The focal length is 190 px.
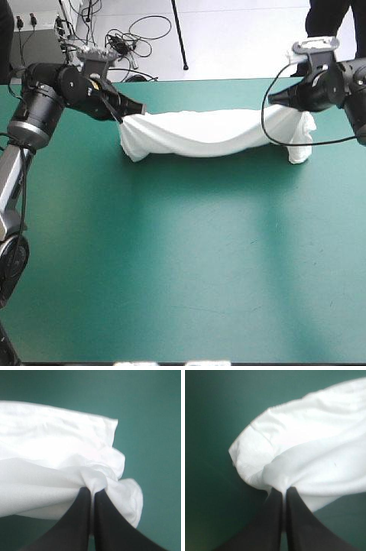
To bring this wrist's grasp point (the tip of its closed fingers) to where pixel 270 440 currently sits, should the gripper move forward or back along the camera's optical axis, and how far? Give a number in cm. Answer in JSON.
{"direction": "forward", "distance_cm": 17.4}

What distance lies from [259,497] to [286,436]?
106 mm

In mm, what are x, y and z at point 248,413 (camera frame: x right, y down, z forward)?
(-48, -85, 337)

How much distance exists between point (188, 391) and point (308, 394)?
21.6 centimetres

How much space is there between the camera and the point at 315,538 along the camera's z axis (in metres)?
0.066

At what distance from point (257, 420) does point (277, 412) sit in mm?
36

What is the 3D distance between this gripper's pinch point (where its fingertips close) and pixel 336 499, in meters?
0.211

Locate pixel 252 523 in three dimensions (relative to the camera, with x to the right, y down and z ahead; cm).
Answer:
(-0.9, 2.6, 7.9)

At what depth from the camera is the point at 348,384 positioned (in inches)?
12.63

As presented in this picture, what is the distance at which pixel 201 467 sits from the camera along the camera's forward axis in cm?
31.1

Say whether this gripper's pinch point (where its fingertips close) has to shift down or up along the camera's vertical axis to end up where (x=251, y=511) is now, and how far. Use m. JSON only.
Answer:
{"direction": "down", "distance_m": 0.054}

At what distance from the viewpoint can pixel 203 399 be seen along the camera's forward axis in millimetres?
340

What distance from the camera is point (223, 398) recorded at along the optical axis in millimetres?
343

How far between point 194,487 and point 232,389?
0.185m

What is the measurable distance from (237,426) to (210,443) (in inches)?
2.10

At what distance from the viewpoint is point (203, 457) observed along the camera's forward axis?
31.5cm

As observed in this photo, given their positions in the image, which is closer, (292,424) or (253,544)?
(253,544)

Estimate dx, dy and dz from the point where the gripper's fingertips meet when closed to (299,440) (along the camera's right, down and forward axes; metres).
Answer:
(0.032, -0.057, 0.171)

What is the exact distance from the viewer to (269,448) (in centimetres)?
29.2

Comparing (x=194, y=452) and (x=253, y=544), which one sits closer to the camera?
(x=253, y=544)

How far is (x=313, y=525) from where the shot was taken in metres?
0.076

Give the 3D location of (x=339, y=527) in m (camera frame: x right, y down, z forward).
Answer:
(0.102, 0.106, 0.298)

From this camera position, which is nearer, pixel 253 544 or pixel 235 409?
pixel 253 544

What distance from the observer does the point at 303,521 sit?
0.078 metres
